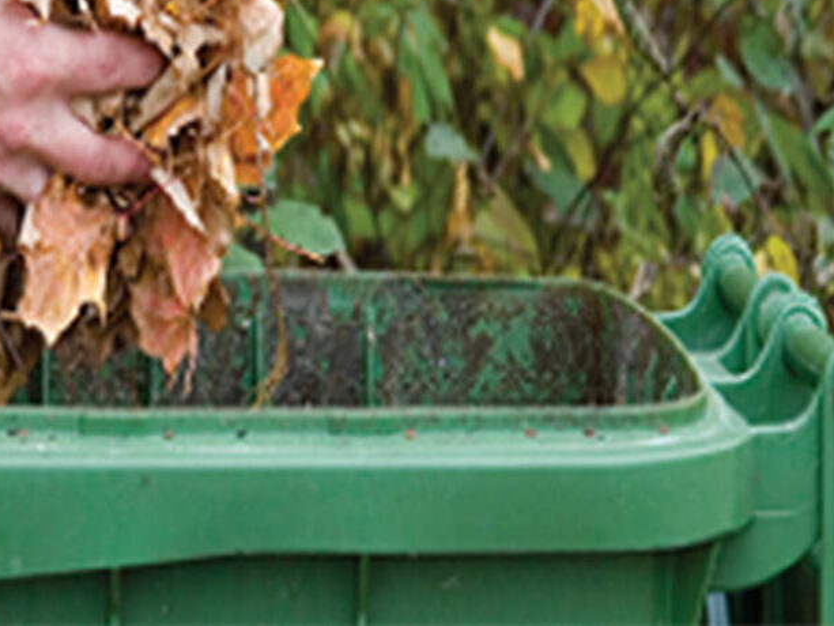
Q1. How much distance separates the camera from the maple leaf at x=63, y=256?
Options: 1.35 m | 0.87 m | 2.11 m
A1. 1.35 m

